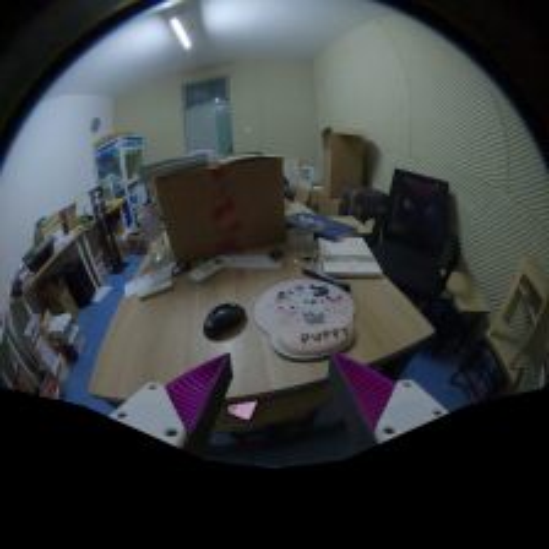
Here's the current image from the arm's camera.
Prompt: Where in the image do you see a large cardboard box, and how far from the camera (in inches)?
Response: (219, 202), 25.3in

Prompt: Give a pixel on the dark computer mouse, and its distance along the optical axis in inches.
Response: (226, 319), 17.4in

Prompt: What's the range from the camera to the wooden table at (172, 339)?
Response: approximately 16.7in

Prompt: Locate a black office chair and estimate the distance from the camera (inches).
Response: (417, 221), 47.3in

